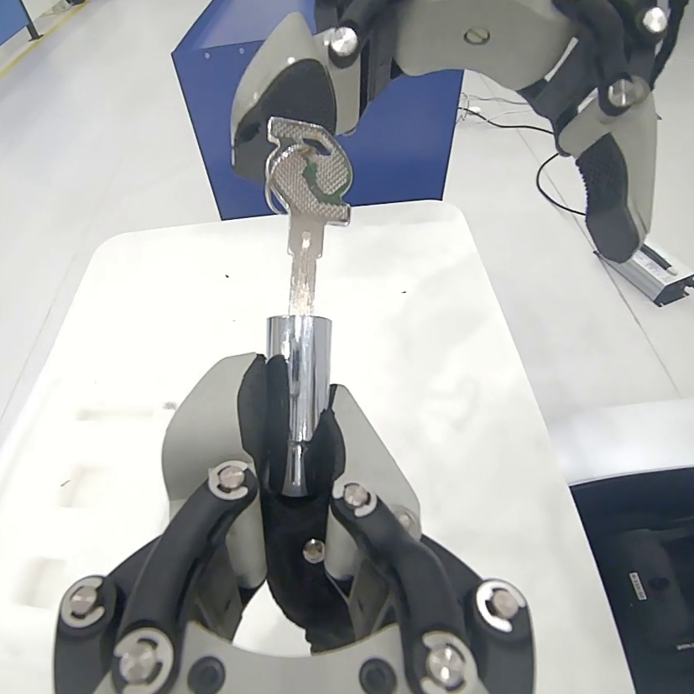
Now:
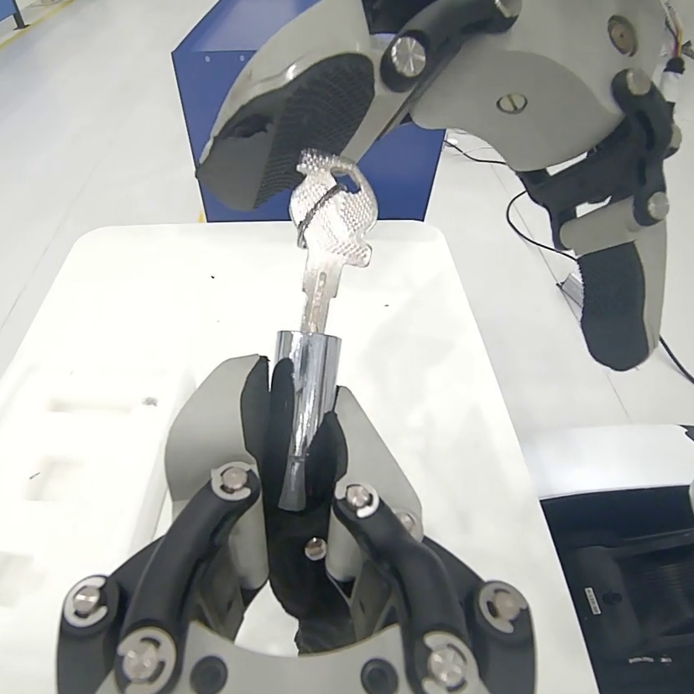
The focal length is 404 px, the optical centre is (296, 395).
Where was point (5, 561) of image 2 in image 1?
[42, 565]
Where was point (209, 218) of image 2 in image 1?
[223, 216]
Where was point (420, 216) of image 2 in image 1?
[438, 195]
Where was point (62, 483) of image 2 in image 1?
[91, 489]
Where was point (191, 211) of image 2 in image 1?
[205, 210]
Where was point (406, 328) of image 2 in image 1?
[425, 314]
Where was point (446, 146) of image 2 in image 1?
[465, 114]
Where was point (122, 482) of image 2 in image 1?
[146, 486]
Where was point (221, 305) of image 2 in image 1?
[237, 303]
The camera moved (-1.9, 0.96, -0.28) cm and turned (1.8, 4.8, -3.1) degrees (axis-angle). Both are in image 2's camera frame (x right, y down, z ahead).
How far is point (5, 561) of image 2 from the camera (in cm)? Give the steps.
Match in image 1: (42, 565)
Lens distortion: too large to triangulate
Depth by eye ~ 33.4 cm
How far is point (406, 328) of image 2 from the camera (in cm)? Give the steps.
Match in image 1: (425, 314)
Lens distortion: small
Without the rotation = (425, 314) rotated by (-1.8, -4.8, 3.1) degrees = (392, 335)
Disparity in x = 392 - 406 = -14 px
Pixels from centre = 392 - 296 = 96 px
Depth = (focal length * move right - pixels from centre * move ahead) / disparity = (404 * (-1.9) - 96 * (-0.28)) / (-14) = (-767.6 - (-26.88)) / (-14) = -740.72 / (-14) = 52.9 cm
